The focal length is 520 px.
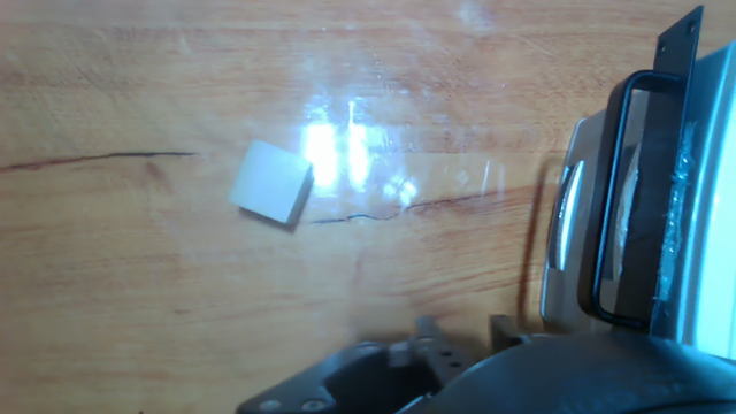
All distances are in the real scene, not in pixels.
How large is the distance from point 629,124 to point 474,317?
0.629 feet

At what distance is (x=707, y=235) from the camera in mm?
237

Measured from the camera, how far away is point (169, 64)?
1.405 ft

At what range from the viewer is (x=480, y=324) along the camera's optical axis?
0.429m

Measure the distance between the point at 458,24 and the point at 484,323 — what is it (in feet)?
0.819

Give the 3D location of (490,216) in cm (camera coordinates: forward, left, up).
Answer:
(43.2, -9.6, -0.6)

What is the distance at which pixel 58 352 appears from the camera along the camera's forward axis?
41.5cm

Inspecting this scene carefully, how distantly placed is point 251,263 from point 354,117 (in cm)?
14.7

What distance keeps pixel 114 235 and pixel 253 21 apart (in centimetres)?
20.8

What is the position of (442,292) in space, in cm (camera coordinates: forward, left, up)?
(42.8, -5.5, -6.9)

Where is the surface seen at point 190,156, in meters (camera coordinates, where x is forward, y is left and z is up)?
(0.426, 0.151, 0.043)

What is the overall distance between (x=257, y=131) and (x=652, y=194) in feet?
0.962

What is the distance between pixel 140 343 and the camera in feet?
1.371

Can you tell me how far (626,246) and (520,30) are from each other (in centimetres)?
22.5

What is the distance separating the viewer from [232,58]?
0.430 meters

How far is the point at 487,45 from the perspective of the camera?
1.431 ft

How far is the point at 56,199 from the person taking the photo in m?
0.421

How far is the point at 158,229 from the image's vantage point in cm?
42.3
